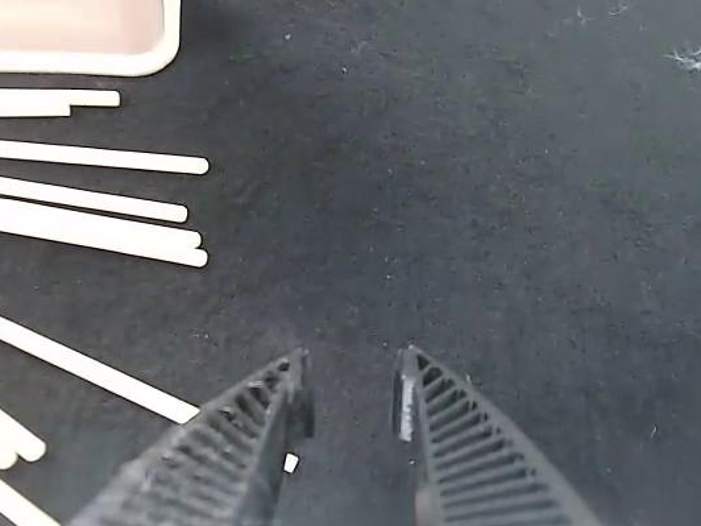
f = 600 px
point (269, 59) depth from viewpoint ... 23.1 cm
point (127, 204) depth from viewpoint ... 20.1 cm
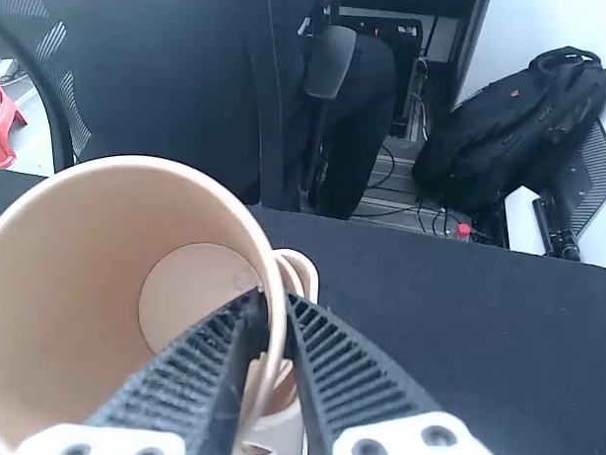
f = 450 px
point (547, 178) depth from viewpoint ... 106.6 cm
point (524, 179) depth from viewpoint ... 112.0 cm
